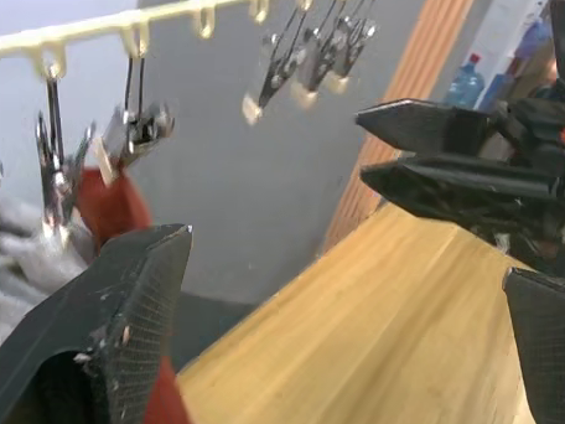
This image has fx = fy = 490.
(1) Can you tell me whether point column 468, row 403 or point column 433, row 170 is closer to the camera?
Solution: Point column 433, row 170
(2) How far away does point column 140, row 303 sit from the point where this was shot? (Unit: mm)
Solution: 76 mm
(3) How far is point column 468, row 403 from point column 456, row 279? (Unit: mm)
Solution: 179 mm
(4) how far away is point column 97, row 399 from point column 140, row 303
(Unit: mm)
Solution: 16 mm
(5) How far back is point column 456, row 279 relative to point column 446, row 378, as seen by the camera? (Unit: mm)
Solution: 123 mm
